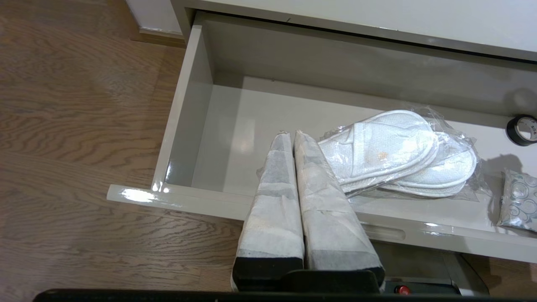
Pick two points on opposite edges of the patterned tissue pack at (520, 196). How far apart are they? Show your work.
True span: about 10.4 cm
Endpoints: (516, 228), (524, 174)
Apparent span = sqrt((524 - 516)^2 + (228 - 174)^2) = 55 px
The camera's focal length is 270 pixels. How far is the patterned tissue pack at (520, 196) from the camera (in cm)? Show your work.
Distance from the camera = focal length * true span / apparent span = 270 * 10.4 / 55 = 51.1 cm
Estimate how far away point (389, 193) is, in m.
0.53
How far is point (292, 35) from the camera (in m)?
0.43
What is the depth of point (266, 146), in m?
0.56
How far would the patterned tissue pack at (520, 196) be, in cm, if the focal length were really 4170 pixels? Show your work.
Distance from the camera = focal length * true span / apparent span = 4170 * 10.4 / 55 = 788.5 cm
